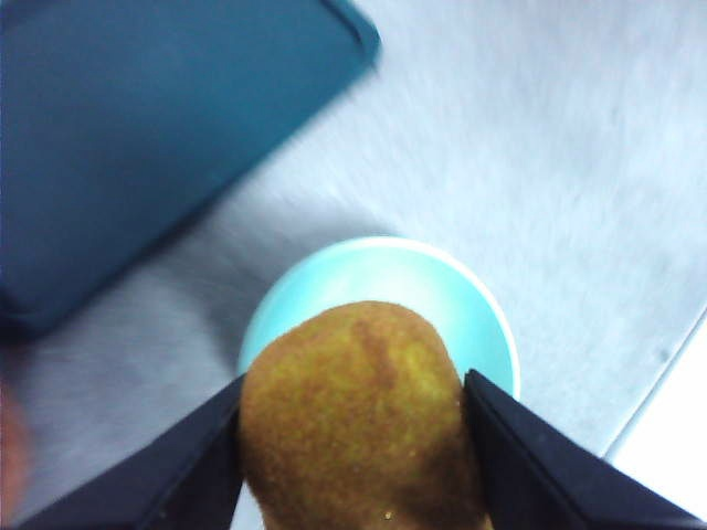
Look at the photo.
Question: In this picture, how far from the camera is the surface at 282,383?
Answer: Around 96 mm

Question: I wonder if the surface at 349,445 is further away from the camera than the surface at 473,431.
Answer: No

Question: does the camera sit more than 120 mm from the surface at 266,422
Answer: No

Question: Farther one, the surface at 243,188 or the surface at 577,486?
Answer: The surface at 243,188

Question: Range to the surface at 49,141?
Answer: Around 260 mm

